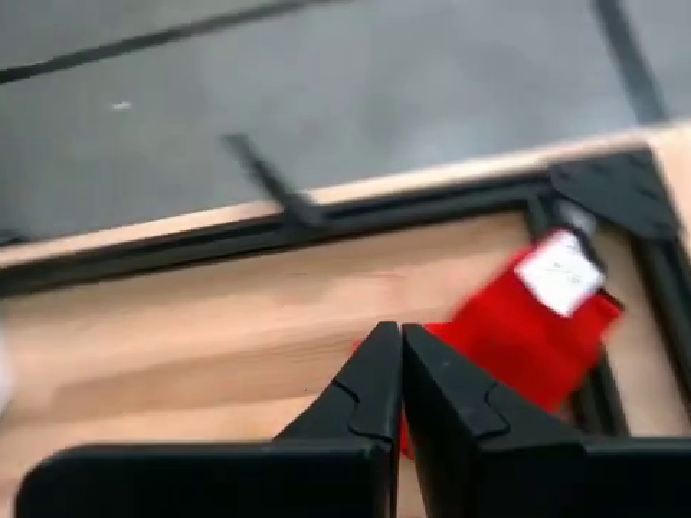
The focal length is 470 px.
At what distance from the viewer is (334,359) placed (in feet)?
0.95

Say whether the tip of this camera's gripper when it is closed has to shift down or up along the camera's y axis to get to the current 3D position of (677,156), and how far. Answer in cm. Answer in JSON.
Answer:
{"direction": "up", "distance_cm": 8.4}

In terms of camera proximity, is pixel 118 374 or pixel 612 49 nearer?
pixel 118 374

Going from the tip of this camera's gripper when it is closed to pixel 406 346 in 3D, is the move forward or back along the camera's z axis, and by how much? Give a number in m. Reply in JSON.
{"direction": "back", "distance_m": 0.019}

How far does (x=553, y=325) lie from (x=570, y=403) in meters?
0.07

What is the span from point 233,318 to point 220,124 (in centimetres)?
108.6

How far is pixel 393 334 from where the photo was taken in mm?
96

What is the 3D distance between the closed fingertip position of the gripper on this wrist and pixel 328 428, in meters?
0.05

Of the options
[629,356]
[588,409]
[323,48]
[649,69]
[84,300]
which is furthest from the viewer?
[323,48]

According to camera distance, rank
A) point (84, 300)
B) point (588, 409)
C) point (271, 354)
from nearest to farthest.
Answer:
1. point (588, 409)
2. point (271, 354)
3. point (84, 300)

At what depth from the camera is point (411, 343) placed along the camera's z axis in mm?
91

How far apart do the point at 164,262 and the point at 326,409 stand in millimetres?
292

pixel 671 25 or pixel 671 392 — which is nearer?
pixel 671 392

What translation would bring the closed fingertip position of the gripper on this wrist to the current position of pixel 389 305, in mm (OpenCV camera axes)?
(14, 11, 187)

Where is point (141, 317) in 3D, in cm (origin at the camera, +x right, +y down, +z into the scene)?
(-14.1, 4.1, 32.9)

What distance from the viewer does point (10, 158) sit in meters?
1.44

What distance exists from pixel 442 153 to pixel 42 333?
87.9 cm

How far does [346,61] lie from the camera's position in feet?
4.06

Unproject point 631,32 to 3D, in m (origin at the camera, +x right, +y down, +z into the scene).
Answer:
(0.655, -0.519, 1.036)

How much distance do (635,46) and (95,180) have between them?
1.41 m

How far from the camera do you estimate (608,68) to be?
3.340ft

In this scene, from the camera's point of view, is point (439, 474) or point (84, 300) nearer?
point (439, 474)

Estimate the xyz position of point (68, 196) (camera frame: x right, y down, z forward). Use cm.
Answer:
(-76.9, -17.4, 131.7)

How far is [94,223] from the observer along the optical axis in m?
1.25

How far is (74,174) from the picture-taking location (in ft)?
4.43

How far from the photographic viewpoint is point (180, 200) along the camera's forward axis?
3.981ft

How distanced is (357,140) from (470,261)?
2.915 ft
